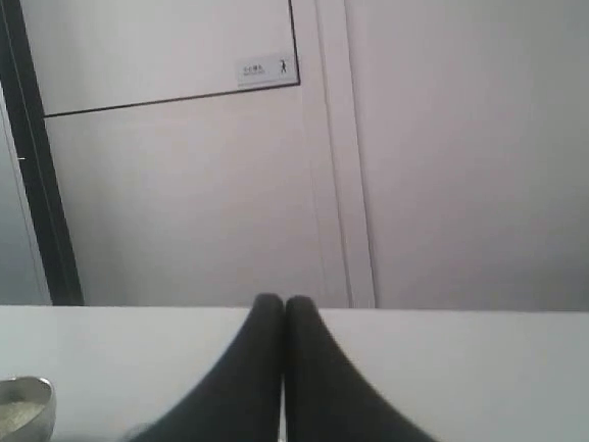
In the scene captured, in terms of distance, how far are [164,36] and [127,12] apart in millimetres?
111

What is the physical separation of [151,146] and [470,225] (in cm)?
75.8

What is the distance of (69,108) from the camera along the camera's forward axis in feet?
4.190

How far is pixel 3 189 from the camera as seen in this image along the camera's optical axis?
1.377 metres

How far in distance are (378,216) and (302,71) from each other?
1.122 feet

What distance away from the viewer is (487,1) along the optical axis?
85.3 centimetres

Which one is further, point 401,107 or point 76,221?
point 76,221

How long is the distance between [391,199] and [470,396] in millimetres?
599

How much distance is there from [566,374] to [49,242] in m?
1.314

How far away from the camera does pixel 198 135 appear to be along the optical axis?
46.24 inches

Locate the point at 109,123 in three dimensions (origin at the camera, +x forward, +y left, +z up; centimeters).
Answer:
(124.8, 46.4, 24.6)

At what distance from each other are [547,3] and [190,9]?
70.2cm

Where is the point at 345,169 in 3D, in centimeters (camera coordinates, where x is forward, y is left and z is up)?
(106.3, -10.8, 10.9)

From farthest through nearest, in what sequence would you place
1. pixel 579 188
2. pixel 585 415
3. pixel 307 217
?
pixel 307 217
pixel 579 188
pixel 585 415

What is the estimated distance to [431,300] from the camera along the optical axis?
1.078 meters

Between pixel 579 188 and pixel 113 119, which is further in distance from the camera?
pixel 113 119

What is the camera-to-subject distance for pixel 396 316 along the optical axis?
0.638 m

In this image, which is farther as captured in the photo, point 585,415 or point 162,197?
point 162,197

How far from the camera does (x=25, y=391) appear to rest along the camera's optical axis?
55.1 centimetres

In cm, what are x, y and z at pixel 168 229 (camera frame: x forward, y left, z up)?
(128.6, 32.2, -2.1)

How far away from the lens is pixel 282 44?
103.6 cm

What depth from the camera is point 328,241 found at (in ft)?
3.735

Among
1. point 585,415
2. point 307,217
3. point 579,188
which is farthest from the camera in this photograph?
point 307,217
